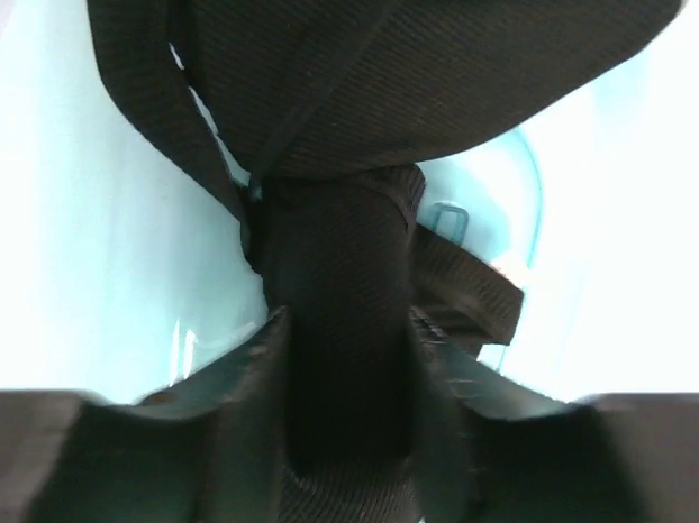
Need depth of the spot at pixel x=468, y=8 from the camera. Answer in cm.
Looks like 10.7cm.
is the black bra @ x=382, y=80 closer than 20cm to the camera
yes
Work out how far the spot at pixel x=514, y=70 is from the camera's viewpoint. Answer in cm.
11.8cm or so.
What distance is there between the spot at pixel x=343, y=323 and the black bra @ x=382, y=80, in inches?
The distance is about 2.5in.
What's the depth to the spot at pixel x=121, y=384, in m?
Its depth is about 0.158m.
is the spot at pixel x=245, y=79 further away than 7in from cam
no
